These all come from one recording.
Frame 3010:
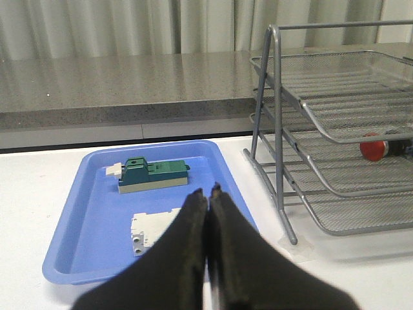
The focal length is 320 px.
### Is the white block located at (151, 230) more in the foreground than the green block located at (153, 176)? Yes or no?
yes

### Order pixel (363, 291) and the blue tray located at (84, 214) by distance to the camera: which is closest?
pixel (363, 291)

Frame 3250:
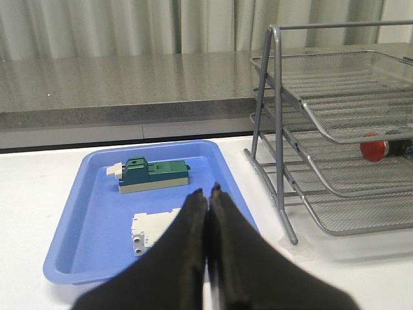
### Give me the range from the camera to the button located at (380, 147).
40.8 centimetres

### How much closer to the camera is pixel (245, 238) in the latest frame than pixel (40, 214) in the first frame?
42.0 centimetres

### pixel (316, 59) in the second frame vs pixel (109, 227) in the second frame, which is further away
pixel (316, 59) in the second frame

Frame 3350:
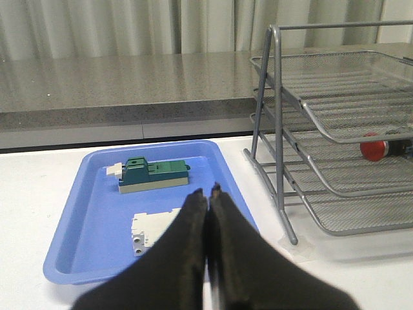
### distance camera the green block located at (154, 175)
54.1 centimetres

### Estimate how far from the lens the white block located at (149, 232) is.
40.0 centimetres

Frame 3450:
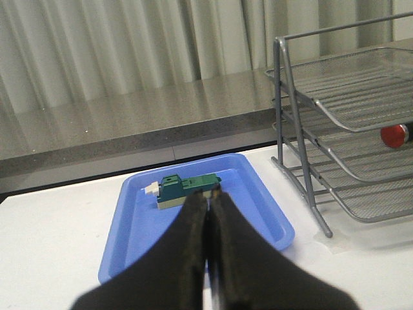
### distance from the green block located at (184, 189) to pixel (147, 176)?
12.8 centimetres

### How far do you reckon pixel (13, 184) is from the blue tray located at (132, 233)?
42.1 centimetres

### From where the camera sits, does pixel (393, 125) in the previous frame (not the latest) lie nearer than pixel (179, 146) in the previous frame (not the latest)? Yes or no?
yes

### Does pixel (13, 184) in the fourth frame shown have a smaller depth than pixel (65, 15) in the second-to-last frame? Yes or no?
yes

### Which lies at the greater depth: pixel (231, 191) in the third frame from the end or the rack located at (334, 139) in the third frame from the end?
pixel (231, 191) in the third frame from the end

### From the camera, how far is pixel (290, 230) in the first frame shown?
43.2 centimetres

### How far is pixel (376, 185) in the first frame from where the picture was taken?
51.0 centimetres

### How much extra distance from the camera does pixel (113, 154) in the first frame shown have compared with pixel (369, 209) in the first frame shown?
15.8 centimetres

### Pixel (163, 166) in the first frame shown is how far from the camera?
56.1 centimetres

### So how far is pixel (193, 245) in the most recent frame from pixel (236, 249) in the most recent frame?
1.2 centimetres

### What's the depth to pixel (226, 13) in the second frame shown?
117.6 centimetres

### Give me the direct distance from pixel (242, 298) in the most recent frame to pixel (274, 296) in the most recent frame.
0.6 centimetres

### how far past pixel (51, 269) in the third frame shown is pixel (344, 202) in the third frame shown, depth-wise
12.6 centimetres

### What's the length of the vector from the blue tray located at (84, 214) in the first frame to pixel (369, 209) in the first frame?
42.6 centimetres

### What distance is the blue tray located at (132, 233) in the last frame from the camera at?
52.8 centimetres

